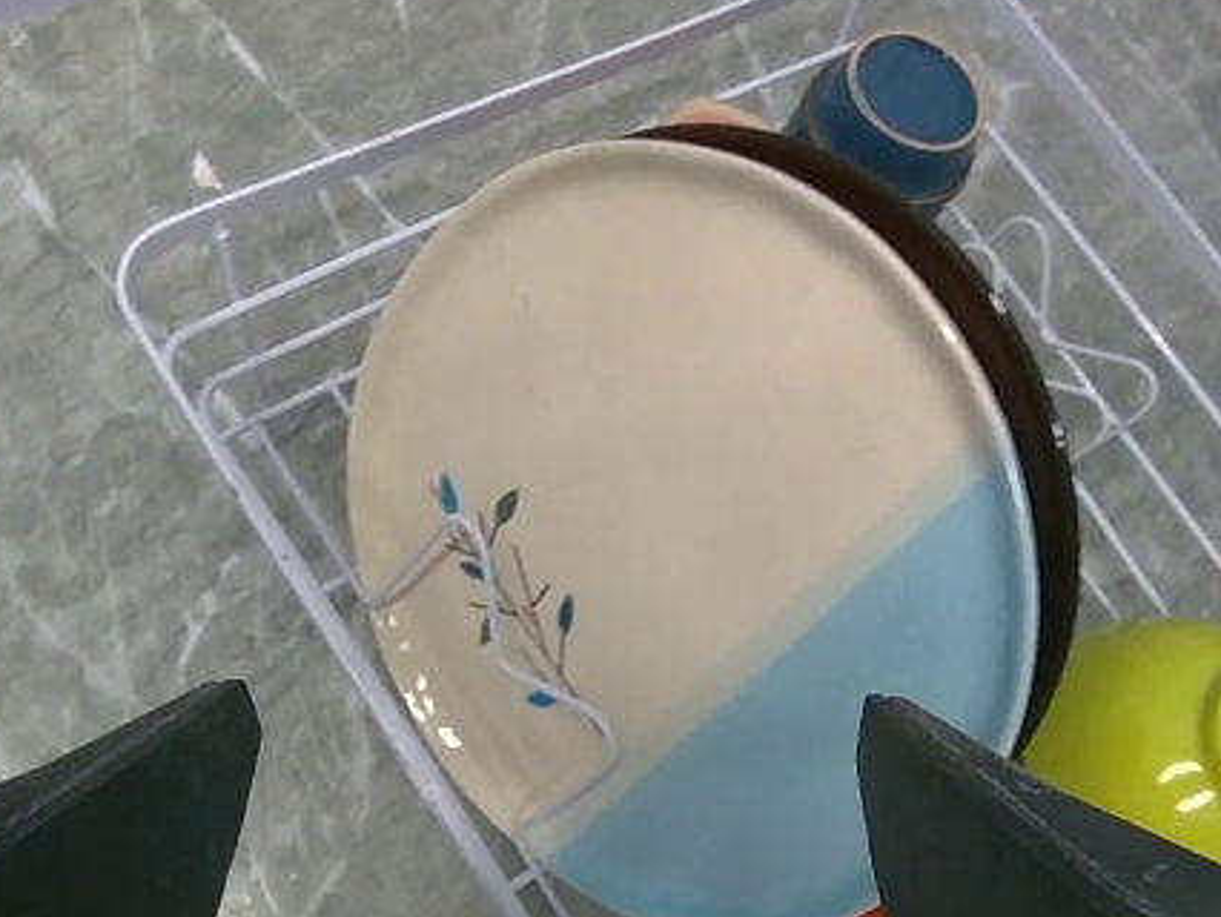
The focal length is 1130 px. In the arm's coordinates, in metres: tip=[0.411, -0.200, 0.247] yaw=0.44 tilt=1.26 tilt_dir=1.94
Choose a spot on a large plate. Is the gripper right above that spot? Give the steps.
Large plate: at (689, 551)
Going straight down, the gripper lands at: (424, 889)
Error right in the image ≈ 0.053 m
Error up in the image ≈ 0.072 m
Image right, in the arm's axes = (cos(yaw), sin(yaw)) = (cos(0.44), sin(0.44)) = (0.905, 0.426)
Image up, in the arm's axes = (-sin(yaw), cos(yaw)) = (-0.426, 0.905)
Move = error right × image right + error up × image up = 0.053 × (0.905, 0.426) + 0.072 × (-0.426, 0.905) = (0.017, 0.088) m
Goal = tip + move = (0.411, -0.200) + (0.017, 0.088) = (0.428, -0.112) m
Distance to move = √(0.017² + 0.088²) = 0.090 m
Lined up (within 0.02 m)? 0.090 ≥ 0.02, so no
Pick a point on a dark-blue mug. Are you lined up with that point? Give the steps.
Dark-blue mug: at (892, 113)
Going straight down, the gripper lands at: (424, 889)
Error right in the image ≈ 0.126 m
Error up in the image ≈ 0.238 m
Image right, in the arm's axes = (cos(yaw), sin(yaw)) = (cos(0.44), sin(0.44)) = (0.905, 0.426)
Image up, in the arm's axes = (-sin(yaw), cos(yaw)) = (-0.426, 0.905)
Move = error right × image right + error up × image up = 0.126 × (0.905, 0.426) + 0.238 × (-0.426, 0.905) = (0.013, 0.269) m
Goal = tip + move = (0.411, -0.200) + (0.013, 0.269) = (0.424, 0.069) m
Distance to move = √(0.013² + 0.269²) = 0.269 m
Lined up (within 0.02 m)? 0.269 ≥ 0.02, so no
